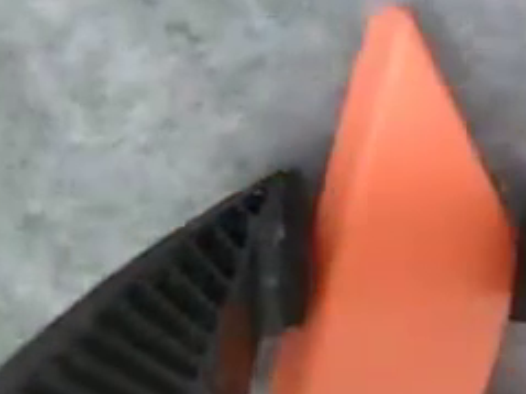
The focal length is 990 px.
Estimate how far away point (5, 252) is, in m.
0.11
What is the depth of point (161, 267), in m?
0.10
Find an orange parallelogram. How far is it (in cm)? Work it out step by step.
Pixel: (384, 375)
Edges: (318, 273), (505, 322)
Span in pixels = sqrt((505 - 318)**2 + (322 - 273)**2) = 193 px
True span ~ 2.3 cm
Depth = focal length * true span / span in pixels = 990 * 2.3 / 193 = 11.8 cm
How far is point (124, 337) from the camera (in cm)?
9.5
